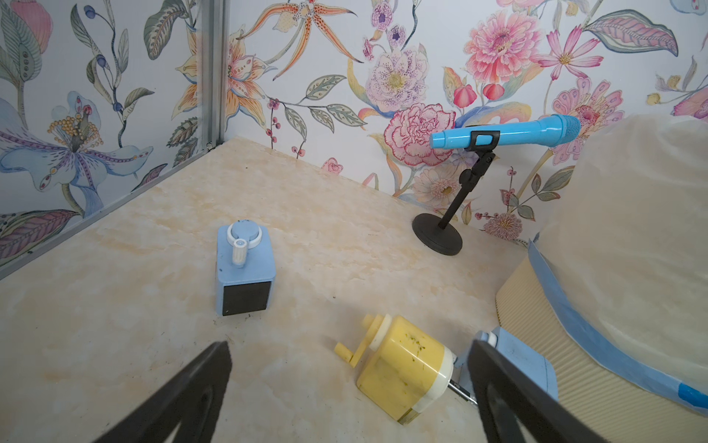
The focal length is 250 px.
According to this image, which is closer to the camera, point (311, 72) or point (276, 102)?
point (311, 72)

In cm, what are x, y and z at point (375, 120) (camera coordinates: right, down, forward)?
(5.4, -19.2, 53.3)

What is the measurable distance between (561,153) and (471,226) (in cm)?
23.1

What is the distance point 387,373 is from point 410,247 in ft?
0.91

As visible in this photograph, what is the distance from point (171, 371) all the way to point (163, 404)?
20.8 centimetres

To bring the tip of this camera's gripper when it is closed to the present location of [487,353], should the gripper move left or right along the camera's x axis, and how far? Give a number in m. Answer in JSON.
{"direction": "right", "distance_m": 0.048}

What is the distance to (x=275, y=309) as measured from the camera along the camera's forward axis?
0.968 ft

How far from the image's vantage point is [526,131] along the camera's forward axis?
40.5 cm

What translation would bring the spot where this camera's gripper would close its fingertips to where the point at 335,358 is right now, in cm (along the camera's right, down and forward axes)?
(-1.7, 9.7, 17.9)

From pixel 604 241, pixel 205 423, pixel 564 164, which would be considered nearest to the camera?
pixel 205 423

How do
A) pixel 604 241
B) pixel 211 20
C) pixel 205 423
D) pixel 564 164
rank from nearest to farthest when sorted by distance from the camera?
pixel 205 423 < pixel 604 241 < pixel 211 20 < pixel 564 164

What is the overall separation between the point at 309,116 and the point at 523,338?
0.53 m

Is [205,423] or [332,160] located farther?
[332,160]

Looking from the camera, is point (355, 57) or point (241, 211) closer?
point (241, 211)

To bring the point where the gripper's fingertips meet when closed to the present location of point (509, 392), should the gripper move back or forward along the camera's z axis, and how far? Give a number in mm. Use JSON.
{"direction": "back", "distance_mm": 20}

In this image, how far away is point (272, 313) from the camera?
0.950ft

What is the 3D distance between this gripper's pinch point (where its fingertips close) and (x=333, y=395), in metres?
0.19

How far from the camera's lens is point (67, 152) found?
0.31 metres

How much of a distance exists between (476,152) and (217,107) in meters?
0.53

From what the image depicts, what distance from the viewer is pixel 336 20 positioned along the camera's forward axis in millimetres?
455

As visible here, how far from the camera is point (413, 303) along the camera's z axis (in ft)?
1.23

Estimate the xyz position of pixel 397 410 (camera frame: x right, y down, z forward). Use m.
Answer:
(0.045, 0.175, 0.238)

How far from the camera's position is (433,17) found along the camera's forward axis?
0.44 metres

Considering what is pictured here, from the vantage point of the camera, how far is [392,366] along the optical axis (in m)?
0.22

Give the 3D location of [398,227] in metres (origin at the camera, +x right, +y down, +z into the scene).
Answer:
(0.098, 0.024, 0.517)

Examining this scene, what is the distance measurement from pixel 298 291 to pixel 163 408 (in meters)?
0.27

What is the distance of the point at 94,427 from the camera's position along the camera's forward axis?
0.592ft
